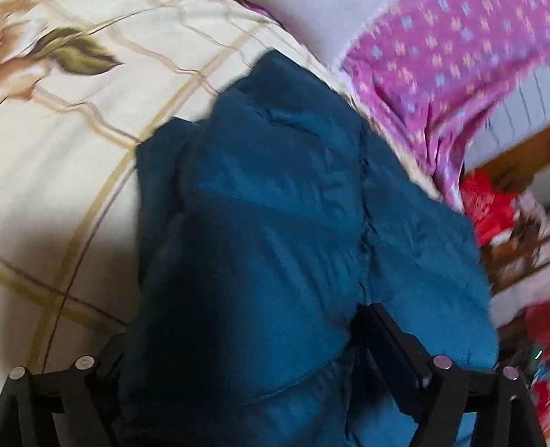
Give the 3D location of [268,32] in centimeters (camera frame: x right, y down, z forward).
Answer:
(-0.8, -31.5, 36.8)

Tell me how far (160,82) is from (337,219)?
0.535 ft

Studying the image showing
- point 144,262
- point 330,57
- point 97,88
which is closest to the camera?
point 144,262

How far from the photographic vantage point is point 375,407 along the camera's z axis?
0.095 meters

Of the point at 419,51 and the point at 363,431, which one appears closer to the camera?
the point at 363,431

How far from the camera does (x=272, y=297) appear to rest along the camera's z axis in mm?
83

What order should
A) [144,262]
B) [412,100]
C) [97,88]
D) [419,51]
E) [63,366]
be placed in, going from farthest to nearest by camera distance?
[412,100]
[419,51]
[97,88]
[144,262]
[63,366]

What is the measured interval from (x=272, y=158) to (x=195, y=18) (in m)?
0.265

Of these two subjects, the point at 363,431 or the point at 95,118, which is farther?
the point at 95,118

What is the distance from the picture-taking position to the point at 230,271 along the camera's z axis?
0.261 ft

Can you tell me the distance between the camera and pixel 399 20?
0.571m

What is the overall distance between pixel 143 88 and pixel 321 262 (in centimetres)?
16.8

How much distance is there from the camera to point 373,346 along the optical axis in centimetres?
9.3

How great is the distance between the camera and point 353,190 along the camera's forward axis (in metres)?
0.142

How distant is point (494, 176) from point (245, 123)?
158.6 cm

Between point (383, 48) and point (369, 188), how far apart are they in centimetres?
77.3

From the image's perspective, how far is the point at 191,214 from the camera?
0.088m

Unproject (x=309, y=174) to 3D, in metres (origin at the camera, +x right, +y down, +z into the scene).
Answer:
(0.016, -0.023, 0.124)

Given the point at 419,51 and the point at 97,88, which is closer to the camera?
the point at 97,88

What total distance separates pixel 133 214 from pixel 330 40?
0.600 metres

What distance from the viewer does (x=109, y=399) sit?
0.058 metres

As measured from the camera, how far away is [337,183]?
0.135m

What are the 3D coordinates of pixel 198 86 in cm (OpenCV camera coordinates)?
(-6.2, -11.4, 19.7)
